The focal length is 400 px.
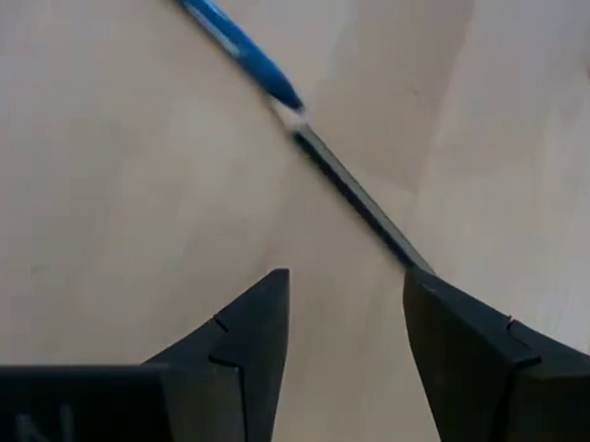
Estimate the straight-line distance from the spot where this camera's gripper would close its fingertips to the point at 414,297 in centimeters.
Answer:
2.4

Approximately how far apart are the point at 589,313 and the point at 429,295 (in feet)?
0.405

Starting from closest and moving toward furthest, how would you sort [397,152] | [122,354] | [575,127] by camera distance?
[122,354] → [397,152] → [575,127]

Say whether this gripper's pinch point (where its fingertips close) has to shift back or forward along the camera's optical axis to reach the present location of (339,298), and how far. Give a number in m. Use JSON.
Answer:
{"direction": "forward", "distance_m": 0.030}

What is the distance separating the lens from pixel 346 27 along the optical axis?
151 millimetres

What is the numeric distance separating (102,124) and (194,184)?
0.110ft

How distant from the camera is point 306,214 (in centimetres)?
13.9

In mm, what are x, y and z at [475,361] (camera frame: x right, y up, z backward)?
(30, -24, -65)

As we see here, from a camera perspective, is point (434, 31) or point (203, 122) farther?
point (434, 31)

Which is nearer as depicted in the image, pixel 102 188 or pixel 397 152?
pixel 102 188

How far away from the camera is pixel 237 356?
0.062 metres

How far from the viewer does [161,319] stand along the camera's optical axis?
4.91 inches

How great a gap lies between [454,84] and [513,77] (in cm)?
3.0

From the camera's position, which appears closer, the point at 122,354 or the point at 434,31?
the point at 122,354

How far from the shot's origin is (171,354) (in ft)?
0.210

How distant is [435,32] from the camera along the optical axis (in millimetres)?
160

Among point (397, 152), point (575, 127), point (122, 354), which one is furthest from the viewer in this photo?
point (575, 127)

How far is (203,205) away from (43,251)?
0.048m

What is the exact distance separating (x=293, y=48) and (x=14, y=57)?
88mm

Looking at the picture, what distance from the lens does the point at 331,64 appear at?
0.485ft

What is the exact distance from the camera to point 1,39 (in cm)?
12.3

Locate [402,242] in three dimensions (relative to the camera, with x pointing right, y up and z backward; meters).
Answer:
(0.040, -0.008, -0.146)

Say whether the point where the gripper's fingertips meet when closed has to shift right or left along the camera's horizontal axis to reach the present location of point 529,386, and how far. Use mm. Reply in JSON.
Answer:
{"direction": "right", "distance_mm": 18}

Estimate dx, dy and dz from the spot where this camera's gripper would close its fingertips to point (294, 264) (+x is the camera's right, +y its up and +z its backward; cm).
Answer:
(-1.4, 0.5, -2.8)

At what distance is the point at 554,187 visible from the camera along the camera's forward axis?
16.6 cm

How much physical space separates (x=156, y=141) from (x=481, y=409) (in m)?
0.115

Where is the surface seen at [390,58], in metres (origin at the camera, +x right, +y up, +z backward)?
(0.037, 0.063, -0.154)
